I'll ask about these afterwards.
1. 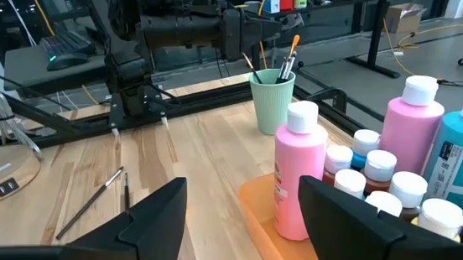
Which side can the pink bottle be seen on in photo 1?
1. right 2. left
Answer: 1
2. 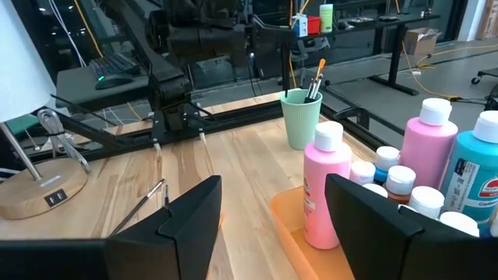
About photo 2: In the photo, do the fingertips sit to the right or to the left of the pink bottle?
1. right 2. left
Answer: 2
